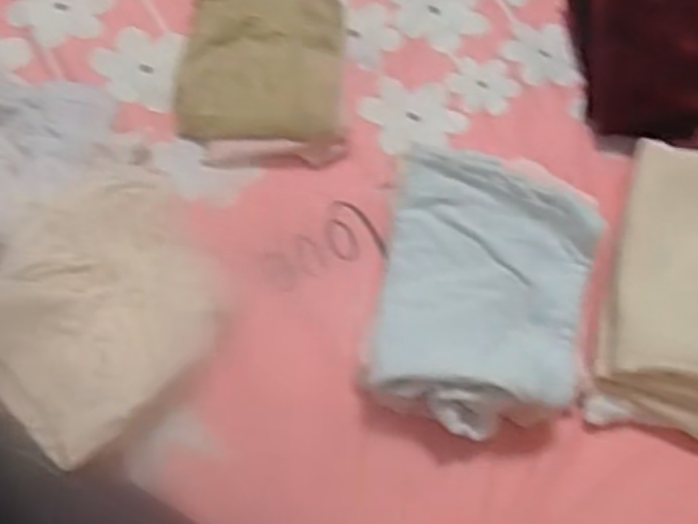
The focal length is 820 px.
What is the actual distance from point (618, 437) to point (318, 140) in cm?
27.1

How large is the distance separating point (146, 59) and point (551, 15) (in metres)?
0.33

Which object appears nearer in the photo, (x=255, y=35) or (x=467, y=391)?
(x=467, y=391)

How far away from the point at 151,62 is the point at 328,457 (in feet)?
1.03

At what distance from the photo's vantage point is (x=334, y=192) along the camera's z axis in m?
0.59

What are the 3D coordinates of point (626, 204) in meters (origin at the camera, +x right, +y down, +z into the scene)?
(0.190, -0.041, 0.590)

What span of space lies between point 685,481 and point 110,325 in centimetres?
36.9

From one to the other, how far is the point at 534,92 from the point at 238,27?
23.4 cm

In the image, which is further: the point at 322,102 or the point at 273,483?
the point at 322,102

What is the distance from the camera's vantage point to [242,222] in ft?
1.83

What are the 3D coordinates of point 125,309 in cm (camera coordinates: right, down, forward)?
(-13.9, 3.0, 49.8)

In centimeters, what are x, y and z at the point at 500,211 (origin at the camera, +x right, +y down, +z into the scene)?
(9.7, -3.4, 54.8)

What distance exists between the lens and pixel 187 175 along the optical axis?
21.96 inches

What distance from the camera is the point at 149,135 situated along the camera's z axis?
1.815 ft

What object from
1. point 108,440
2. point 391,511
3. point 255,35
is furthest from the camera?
point 255,35

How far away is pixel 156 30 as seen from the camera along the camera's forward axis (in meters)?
0.61

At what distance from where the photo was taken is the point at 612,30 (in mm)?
593

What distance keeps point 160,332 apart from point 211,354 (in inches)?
1.45

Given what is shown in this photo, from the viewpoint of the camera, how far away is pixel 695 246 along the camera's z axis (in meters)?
0.56

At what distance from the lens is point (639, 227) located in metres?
0.57

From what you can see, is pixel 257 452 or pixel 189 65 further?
pixel 189 65

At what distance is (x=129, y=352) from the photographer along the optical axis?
0.49 meters

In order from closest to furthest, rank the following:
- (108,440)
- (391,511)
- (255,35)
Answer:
(108,440) < (391,511) < (255,35)
